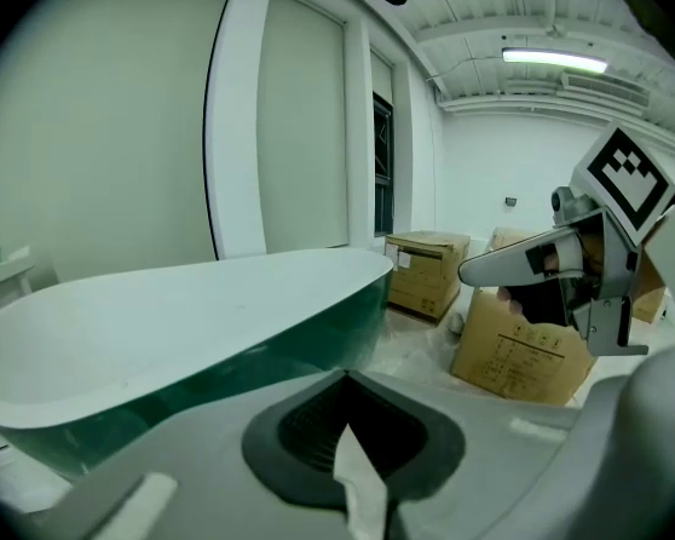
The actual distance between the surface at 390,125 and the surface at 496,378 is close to 230.4 cm.
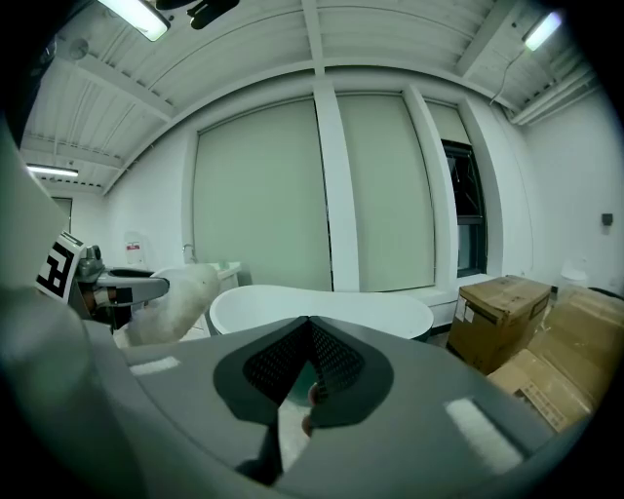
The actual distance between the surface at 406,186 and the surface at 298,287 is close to 130.9 cm.
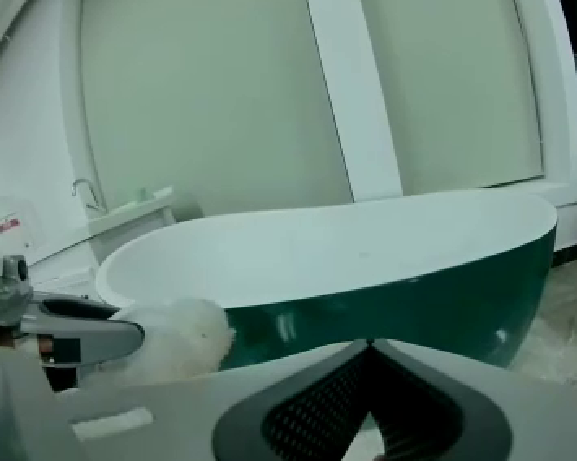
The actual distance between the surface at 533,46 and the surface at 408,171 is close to 85.9 cm.
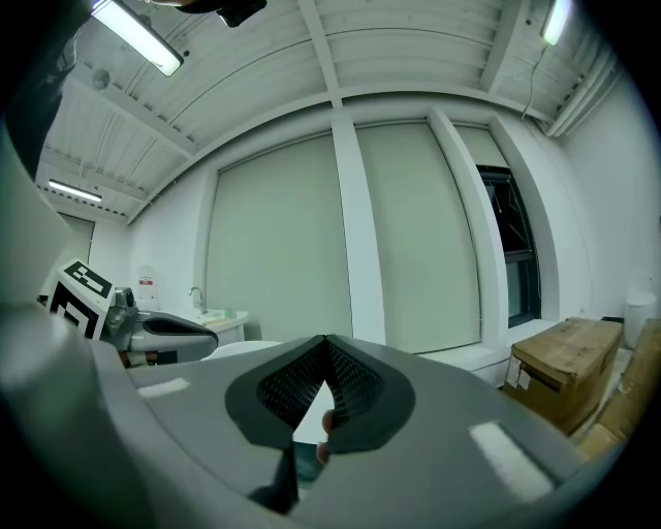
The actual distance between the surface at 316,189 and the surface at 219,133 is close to 146.8 cm.
